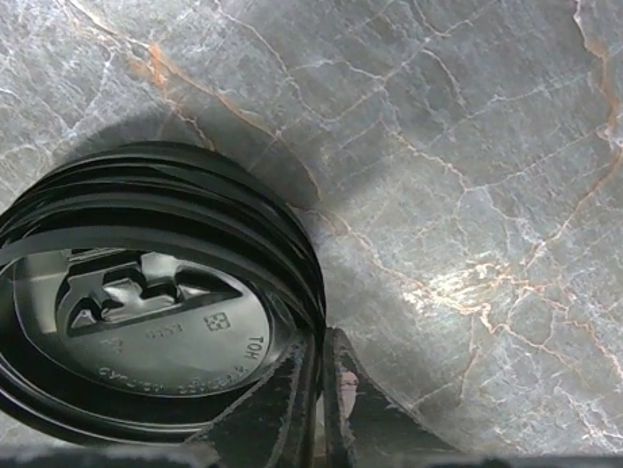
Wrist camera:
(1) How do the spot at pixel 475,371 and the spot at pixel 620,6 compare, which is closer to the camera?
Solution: The spot at pixel 620,6
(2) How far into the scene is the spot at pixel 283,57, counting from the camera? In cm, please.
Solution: 14.7 cm
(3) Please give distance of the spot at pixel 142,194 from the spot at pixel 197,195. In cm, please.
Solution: 1.3 cm
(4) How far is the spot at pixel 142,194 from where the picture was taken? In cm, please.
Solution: 14.1 cm
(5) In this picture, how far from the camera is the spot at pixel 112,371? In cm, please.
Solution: 17.8 cm
